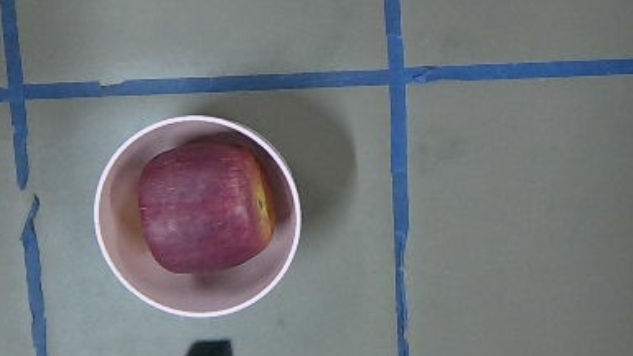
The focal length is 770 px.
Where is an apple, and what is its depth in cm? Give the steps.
Location: (206, 208)
Opposite edges: (140, 219), (269, 193)
Span in pixels = √((269 − 140)² + (219 − 193)²) = 132 px
Physical span ≈ 7.3 cm
Distance = focal length × physical span ÷ span in pixels = 770 × 7.3 ÷ 132 = 42.6 cm
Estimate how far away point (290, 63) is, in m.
0.485
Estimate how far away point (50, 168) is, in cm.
49.5
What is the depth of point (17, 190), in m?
0.497
